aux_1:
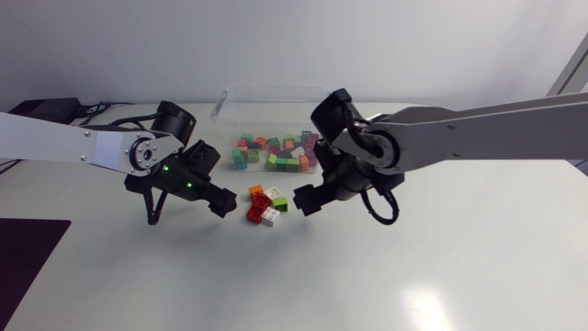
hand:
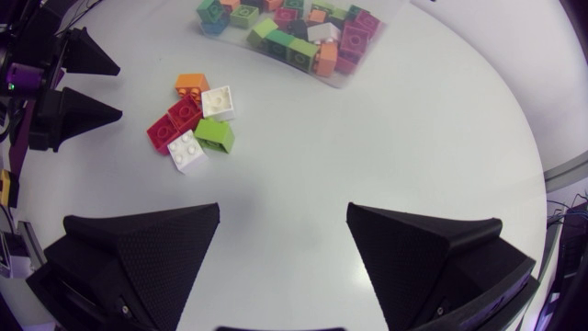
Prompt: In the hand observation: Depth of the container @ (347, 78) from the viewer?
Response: Roughly 217 mm

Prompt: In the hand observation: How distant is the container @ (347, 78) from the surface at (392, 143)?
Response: Roughly 92 mm

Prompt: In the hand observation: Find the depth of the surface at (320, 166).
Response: Roughly 213 mm

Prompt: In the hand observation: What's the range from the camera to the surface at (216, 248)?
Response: Roughly 182 mm

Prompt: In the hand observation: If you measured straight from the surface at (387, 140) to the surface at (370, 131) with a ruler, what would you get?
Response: Roughly 24 mm

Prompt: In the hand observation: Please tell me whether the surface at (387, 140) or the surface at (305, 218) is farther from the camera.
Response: The surface at (387, 140)

